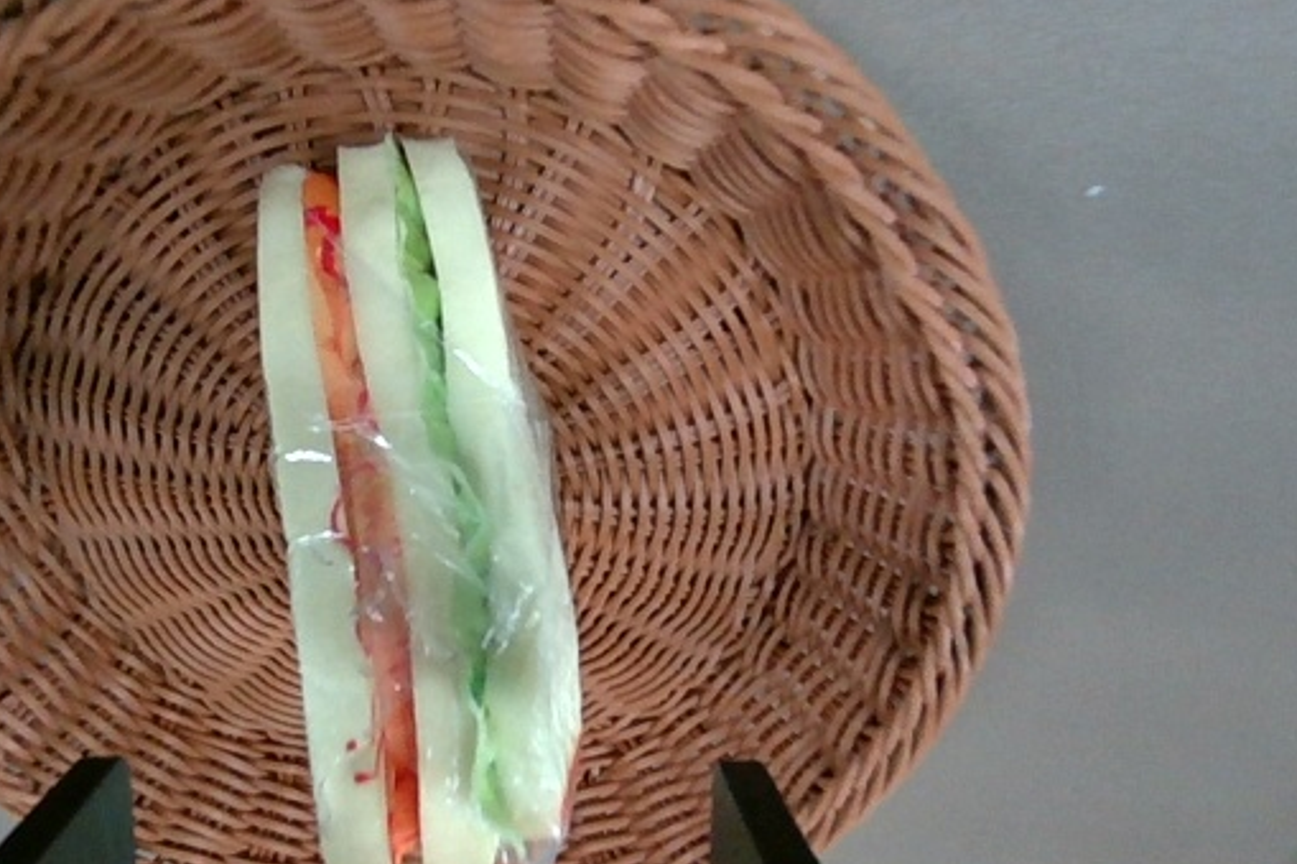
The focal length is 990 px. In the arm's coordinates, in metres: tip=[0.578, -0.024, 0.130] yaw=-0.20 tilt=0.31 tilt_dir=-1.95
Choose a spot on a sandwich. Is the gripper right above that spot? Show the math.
Sandwich: at (416, 625)
Spot straight below the gripper: (440, 706)
Error right in the picture ≈ -0.005 m
Error up in the picture ≈ 0.010 m
Picture right, in the arm's axes = (cos(yaw), sin(yaw)) = (cos(-0.20), sin(-0.20)) = (0.980, -0.199)
Picture up, in the arm's axes = (-sin(yaw), cos(yaw)) = (0.199, 0.980)
Move = error right * picture right + error up * picture up = -0.005 * (0.980, -0.199) + 0.010 * (0.199, 0.980) = (-0.003, 0.011) m
Target = tip + move = (0.578, -0.024) + (-0.003, 0.011) = (0.575, -0.013) m
Length of the move = sqrt((-0.003)^2 + 0.011^2) = 0.011 m
Lined up (within 0.02 m)? 0.011 < 0.02, so yes
